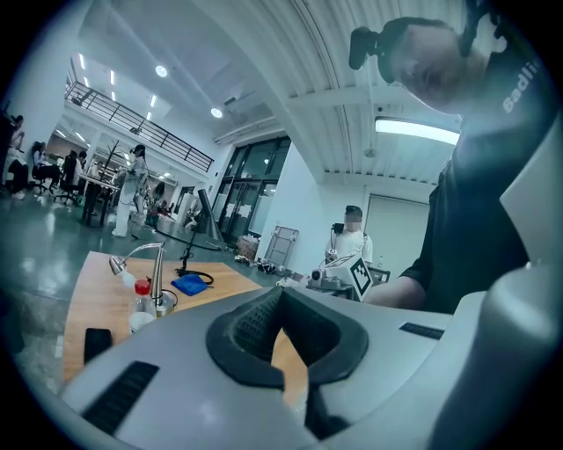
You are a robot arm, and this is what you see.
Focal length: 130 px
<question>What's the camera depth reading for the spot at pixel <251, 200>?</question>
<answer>approx. 428 cm</answer>
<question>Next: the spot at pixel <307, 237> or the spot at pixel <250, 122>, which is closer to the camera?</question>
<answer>the spot at pixel <307, 237></answer>
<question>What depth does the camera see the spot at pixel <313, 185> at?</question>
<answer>approx. 309 cm</answer>
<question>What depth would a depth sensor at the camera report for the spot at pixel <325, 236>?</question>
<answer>approx. 271 cm</answer>
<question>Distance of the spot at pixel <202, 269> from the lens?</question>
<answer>approx. 83 cm</answer>
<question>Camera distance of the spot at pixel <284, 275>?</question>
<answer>approx. 274 cm</answer>
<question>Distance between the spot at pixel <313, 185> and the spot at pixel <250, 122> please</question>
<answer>approx. 354 cm</answer>
